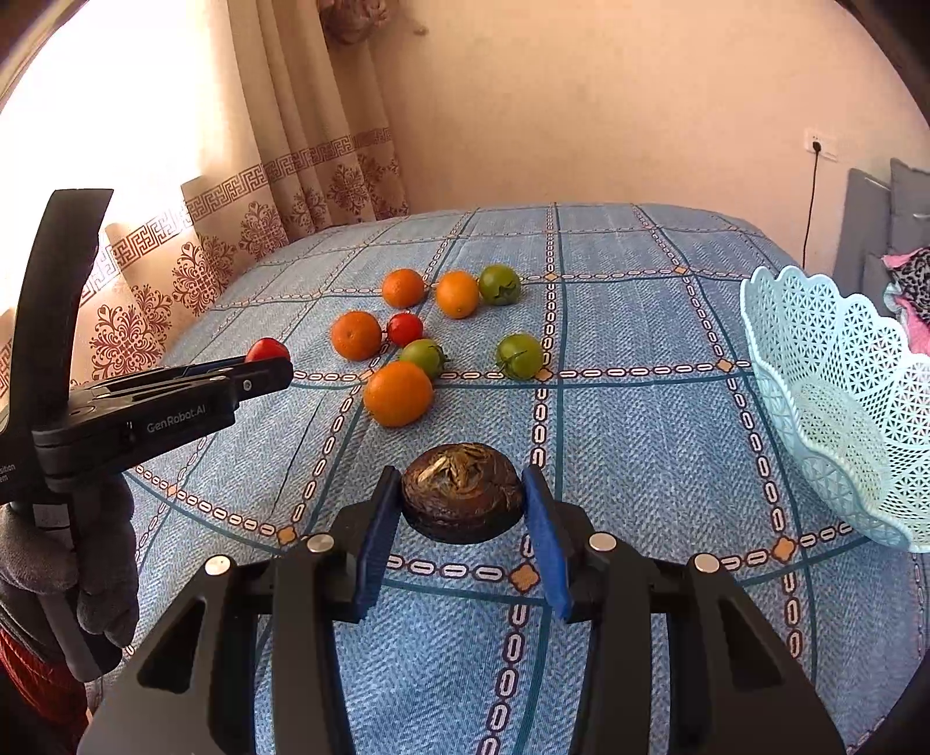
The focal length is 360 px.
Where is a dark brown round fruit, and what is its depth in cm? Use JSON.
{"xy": [462, 491], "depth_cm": 10.4}
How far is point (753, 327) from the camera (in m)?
0.119
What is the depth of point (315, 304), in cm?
34.8
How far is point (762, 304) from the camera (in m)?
0.152
